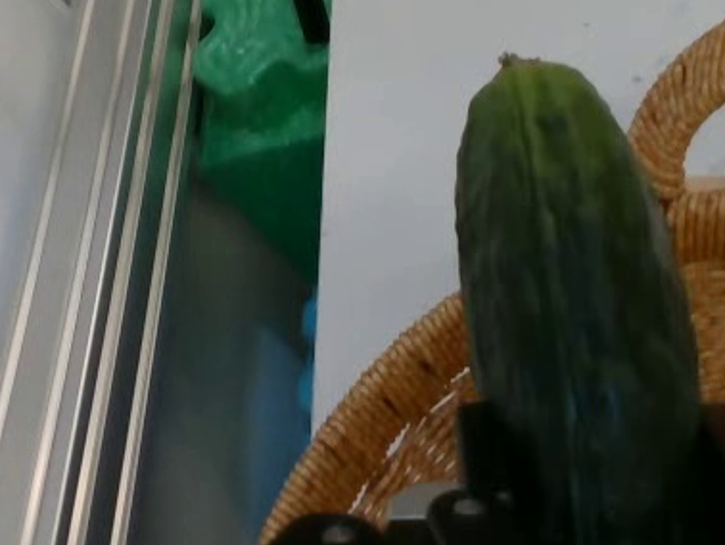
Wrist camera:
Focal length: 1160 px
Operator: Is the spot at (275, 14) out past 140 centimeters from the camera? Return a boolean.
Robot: False
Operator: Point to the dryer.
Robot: I'd need a view that shows the dryer, and this one doesn't.
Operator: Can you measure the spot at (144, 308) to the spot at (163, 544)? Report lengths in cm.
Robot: 12.7 centimeters.
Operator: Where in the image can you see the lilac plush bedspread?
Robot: I'd need a view that shows the lilac plush bedspread, and this one doesn't.
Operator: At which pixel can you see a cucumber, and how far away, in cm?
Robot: (576, 365), 15.6 centimeters
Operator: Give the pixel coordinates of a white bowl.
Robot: I can't spot any white bowl.
